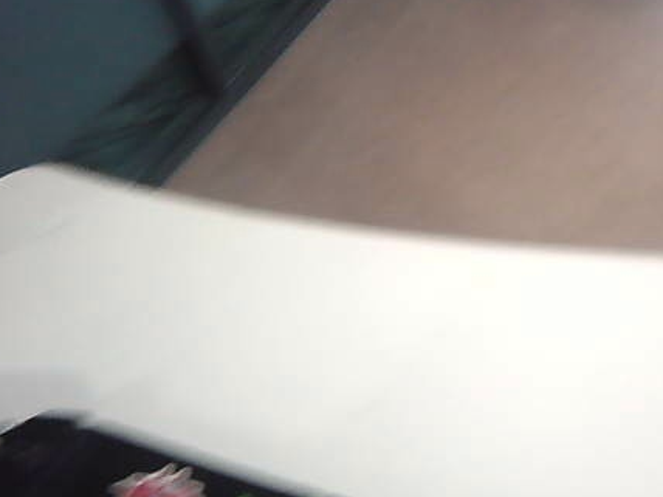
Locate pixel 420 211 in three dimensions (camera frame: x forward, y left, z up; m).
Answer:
(1.672, -0.212, 0.089)

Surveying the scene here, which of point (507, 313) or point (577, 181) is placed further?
point (577, 181)

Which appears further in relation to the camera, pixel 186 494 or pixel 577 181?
pixel 577 181

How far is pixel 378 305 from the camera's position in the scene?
1.411 ft

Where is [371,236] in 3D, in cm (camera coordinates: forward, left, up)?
(47.5, -2.7, 0.8)

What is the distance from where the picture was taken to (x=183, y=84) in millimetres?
2148

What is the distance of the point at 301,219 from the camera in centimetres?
177.5

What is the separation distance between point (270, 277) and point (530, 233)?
115.2 cm

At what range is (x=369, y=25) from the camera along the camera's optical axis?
7.784 feet

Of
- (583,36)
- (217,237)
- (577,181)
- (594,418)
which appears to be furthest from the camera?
(583,36)

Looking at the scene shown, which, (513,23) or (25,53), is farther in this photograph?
(513,23)

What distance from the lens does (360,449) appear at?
36.3 cm

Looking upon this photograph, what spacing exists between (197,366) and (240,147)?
1674 mm

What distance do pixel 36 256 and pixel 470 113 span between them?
1.492 meters

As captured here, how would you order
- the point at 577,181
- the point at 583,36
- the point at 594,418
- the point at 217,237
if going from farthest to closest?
the point at 583,36
the point at 577,181
the point at 217,237
the point at 594,418

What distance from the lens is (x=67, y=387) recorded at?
0.454 metres

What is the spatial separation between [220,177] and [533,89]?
0.885 metres

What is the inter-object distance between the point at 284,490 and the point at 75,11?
1.739 m

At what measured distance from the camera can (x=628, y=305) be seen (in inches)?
14.85

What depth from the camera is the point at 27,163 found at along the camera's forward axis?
5.707 feet

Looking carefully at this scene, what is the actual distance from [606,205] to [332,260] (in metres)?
1.209

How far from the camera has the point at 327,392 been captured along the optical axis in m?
0.396

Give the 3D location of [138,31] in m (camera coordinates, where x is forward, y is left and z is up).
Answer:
(1.994, 0.514, 0.583)
